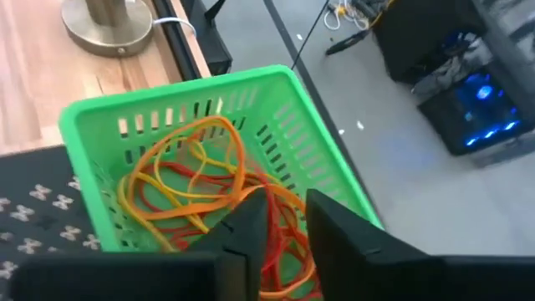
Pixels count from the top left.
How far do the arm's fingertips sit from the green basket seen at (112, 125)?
8.1 cm

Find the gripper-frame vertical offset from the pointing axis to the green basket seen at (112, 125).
2.6 cm up

